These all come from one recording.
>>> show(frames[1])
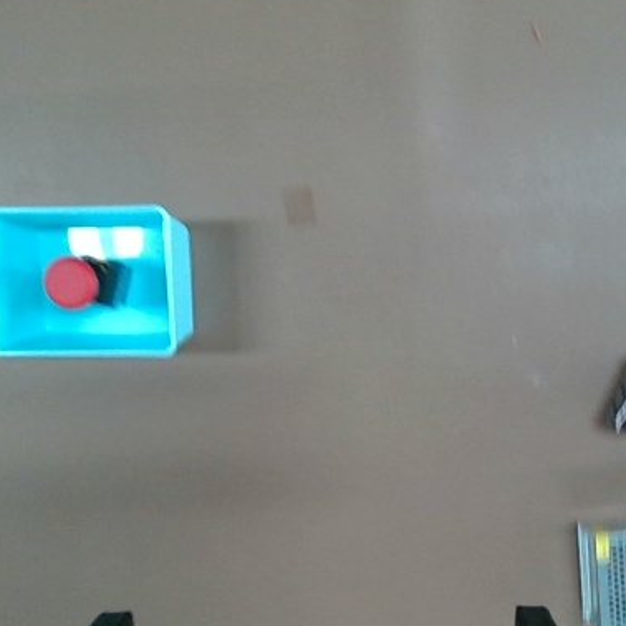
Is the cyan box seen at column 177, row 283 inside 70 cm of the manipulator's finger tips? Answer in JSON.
{"estimate": true}
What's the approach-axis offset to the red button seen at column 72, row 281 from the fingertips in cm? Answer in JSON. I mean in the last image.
{"estimate_cm": 30.9}
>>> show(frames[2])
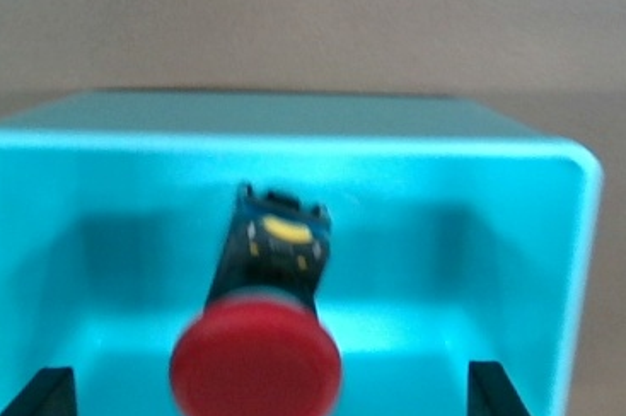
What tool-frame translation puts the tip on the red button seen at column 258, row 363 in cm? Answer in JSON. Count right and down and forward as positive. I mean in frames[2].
{"right_cm": -0.2, "down_cm": -1.4, "forward_cm": -2.2}
